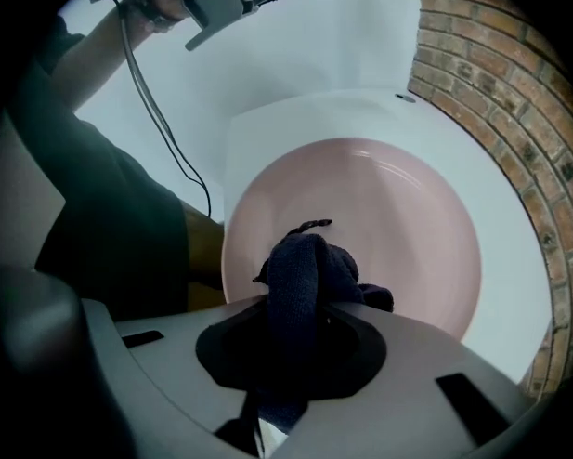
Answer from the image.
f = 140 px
Tell me which of the dark blue cloth located at (305, 264) and the pink plate located at (398, 223) is more distant from the lens.
pink plate

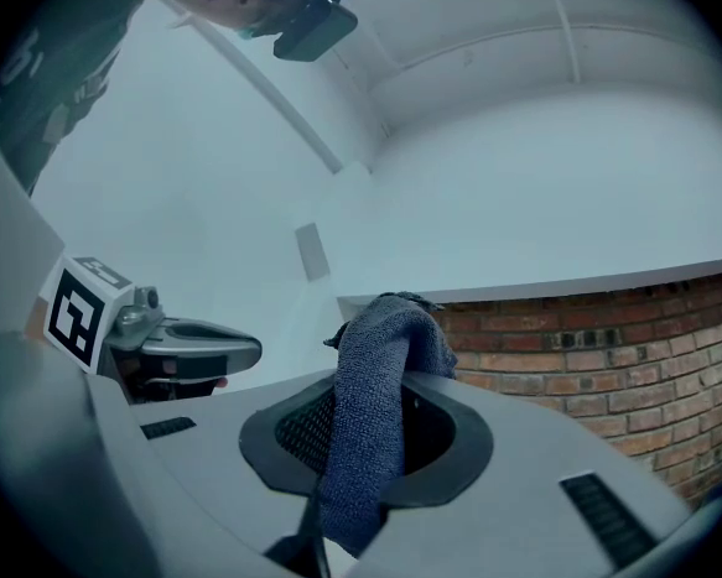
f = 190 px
Tell me which of point (200, 362) and the dark blue cloth located at (370, 422) is more distant from the lens.
point (200, 362)

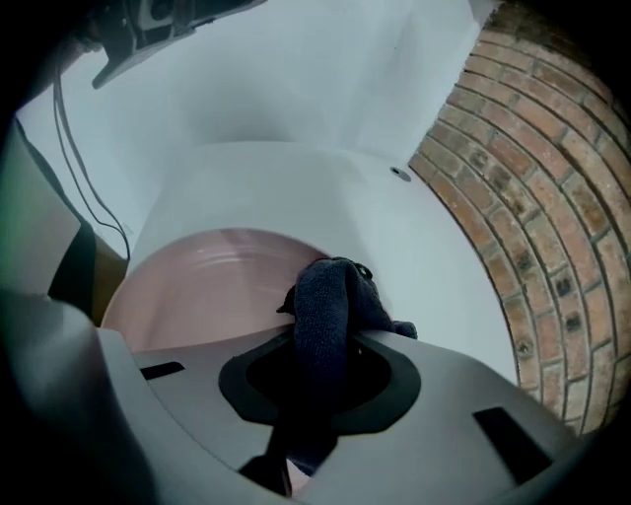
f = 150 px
Tell me which of point (317, 294) and point (264, 164) is more distant from the lens.
point (264, 164)

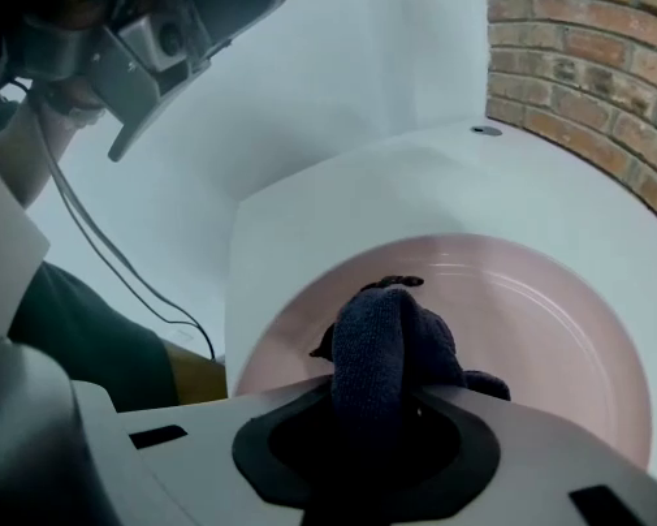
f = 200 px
Tell me which of point (230, 220) and the cloth located at (379, 331) is more distant from the lens.
point (230, 220)

